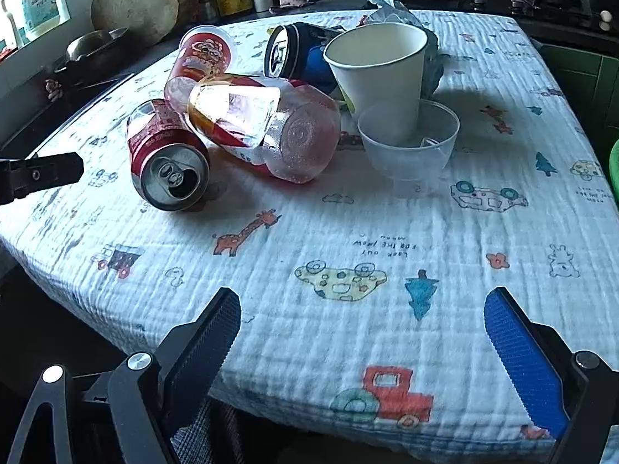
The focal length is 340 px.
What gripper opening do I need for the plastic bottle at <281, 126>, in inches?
I'd say 2.3in.
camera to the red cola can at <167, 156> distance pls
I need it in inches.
Its depth is about 8.1in.
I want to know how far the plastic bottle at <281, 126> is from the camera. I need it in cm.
It's 20.3cm away.
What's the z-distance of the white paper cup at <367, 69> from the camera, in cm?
Somewhere near 20.8cm.
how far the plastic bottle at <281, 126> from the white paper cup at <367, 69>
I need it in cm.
Roughly 6.6cm.
